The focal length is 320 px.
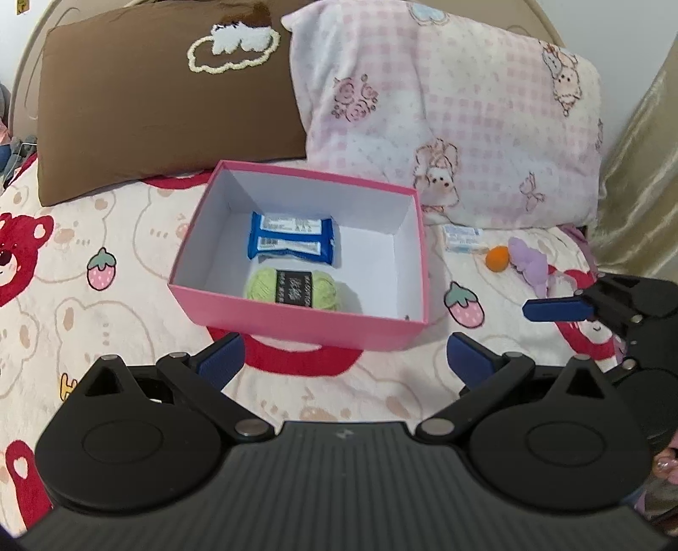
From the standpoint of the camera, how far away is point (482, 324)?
0.448 meters

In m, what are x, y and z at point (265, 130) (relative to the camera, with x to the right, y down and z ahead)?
(-0.126, -0.217, 0.483)

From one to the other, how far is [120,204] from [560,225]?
2.919 ft

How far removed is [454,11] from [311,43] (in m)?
0.283

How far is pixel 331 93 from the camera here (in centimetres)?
42.0

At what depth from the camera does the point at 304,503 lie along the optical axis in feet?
0.127

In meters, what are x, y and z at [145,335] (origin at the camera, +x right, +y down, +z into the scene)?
(-0.264, 0.100, 0.360)

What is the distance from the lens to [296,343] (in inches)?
15.60

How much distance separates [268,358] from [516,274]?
1.440 ft

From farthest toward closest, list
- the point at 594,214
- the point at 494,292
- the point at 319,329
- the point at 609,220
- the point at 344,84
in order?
the point at 609,220 → the point at 594,214 → the point at 494,292 → the point at 344,84 → the point at 319,329

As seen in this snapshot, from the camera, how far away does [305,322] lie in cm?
33.5

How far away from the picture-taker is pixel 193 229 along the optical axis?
351mm

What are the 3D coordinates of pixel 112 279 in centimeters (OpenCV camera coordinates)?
(-35.4, 2.8, 39.6)

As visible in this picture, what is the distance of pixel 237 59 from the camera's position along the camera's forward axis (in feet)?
1.322

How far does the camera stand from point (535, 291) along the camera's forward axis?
1.594ft

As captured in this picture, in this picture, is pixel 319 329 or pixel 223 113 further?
pixel 223 113

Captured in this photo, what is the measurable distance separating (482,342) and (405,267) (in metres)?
0.167

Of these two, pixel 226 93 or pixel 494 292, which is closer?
pixel 226 93

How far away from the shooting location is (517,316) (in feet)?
1.516

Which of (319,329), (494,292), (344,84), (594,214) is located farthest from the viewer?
(594,214)

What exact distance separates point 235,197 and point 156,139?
0.189 metres

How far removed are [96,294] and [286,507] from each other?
1.630 feet

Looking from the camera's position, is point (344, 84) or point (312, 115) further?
point (312, 115)
